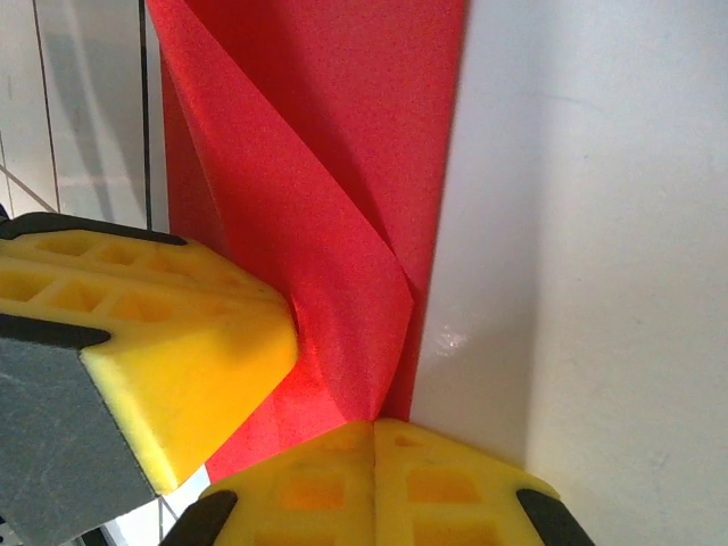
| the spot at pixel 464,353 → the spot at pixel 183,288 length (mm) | 58 |
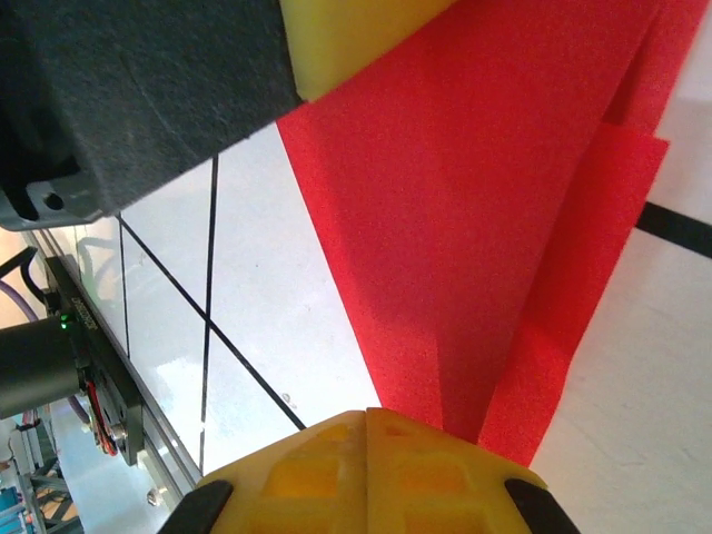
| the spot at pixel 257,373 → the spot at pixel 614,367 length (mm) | 118 |
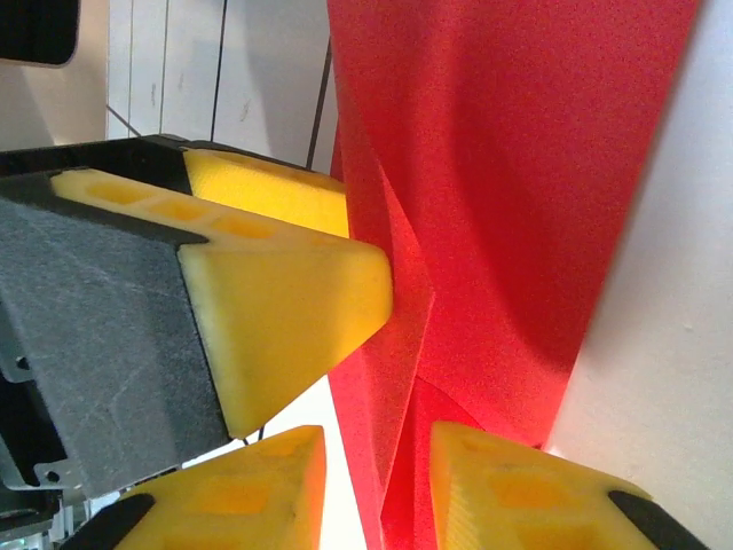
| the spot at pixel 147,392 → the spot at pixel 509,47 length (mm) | 100 |
